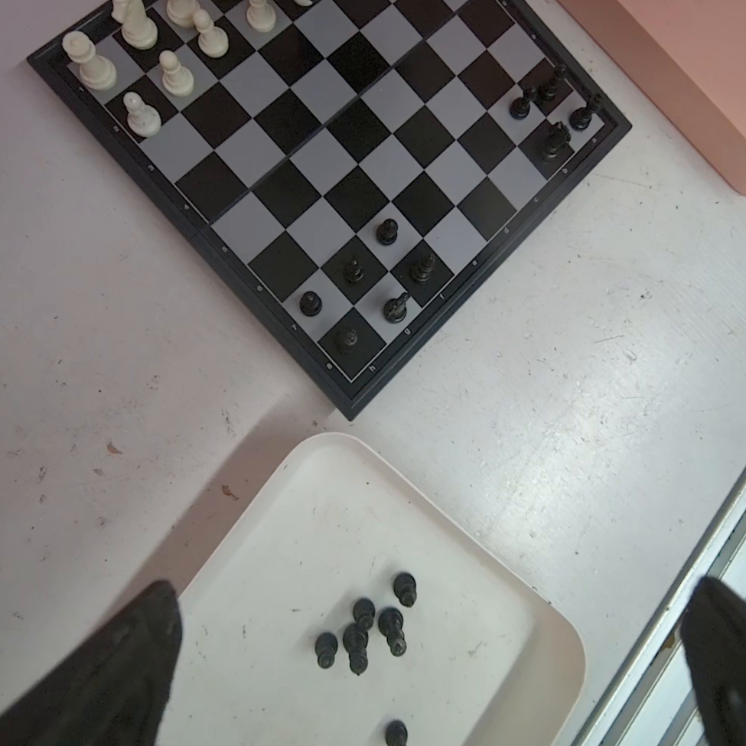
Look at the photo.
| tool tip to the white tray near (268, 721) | 9.4 in |
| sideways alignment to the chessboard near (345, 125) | left 1.7 in |
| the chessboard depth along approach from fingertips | 10.0 in |
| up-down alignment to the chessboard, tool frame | up 2.0 in |
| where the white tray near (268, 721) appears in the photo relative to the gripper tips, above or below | below |
